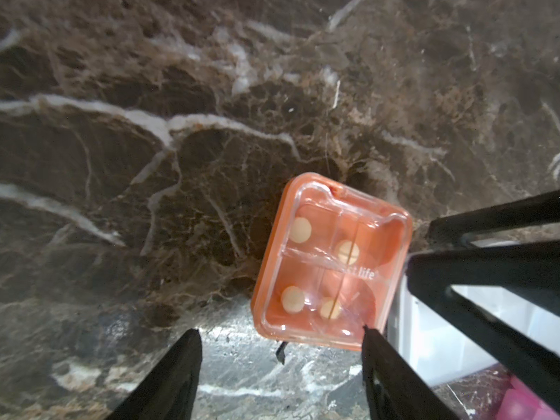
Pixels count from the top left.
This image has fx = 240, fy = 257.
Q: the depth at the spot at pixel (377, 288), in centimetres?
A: I'd estimate 11.7 cm.
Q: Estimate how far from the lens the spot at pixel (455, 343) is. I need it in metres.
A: Its depth is about 0.131 m.
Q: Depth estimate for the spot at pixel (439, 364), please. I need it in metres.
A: That's 0.131 m.
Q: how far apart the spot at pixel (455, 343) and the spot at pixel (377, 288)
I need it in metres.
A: Looks like 0.061 m.
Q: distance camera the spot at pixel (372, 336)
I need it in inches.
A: Roughly 3.4 in.
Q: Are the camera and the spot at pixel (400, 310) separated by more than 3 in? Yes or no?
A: Yes
